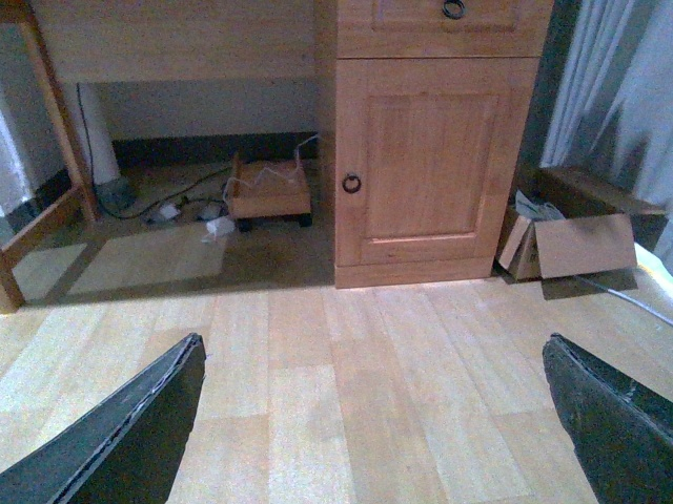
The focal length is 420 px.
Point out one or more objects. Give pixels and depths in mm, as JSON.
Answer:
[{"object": "cabinet door", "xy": [421, 158], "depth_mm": 898}]

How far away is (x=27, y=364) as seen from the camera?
2.750 ft

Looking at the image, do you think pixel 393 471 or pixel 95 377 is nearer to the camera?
pixel 393 471

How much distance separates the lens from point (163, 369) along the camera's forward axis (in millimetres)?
84

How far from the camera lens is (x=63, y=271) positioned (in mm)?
1142

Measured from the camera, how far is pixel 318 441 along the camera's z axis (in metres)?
0.686

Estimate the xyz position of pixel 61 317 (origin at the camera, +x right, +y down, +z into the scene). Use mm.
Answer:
(-643, 142, 970)

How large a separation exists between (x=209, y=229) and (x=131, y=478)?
1.306 m

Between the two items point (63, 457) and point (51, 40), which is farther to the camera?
point (51, 40)

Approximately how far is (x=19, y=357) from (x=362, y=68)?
90.8 centimetres

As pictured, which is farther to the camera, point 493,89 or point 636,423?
point 493,89

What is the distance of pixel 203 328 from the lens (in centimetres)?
93.1

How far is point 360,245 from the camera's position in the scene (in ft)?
3.225

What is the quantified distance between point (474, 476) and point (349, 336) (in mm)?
361

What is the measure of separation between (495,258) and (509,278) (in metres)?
0.062

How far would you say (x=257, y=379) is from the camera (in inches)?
31.45

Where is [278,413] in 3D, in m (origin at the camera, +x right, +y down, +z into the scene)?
(-0.103, 0.274, 0.733)

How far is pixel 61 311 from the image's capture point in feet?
3.246
